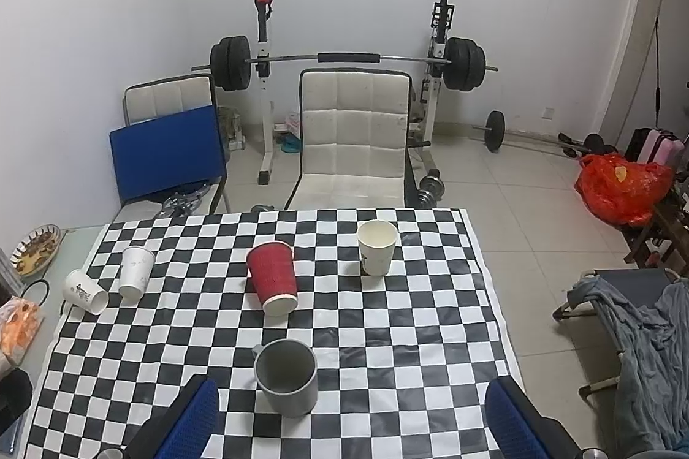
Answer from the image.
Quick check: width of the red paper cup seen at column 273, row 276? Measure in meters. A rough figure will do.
0.07 meters
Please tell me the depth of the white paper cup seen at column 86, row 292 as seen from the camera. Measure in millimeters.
591 millimeters
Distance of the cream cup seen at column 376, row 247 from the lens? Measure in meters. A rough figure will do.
0.64 meters
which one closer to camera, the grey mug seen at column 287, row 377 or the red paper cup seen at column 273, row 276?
the grey mug
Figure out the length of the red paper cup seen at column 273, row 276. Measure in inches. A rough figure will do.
5 inches
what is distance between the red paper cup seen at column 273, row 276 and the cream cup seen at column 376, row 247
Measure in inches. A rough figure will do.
7 inches
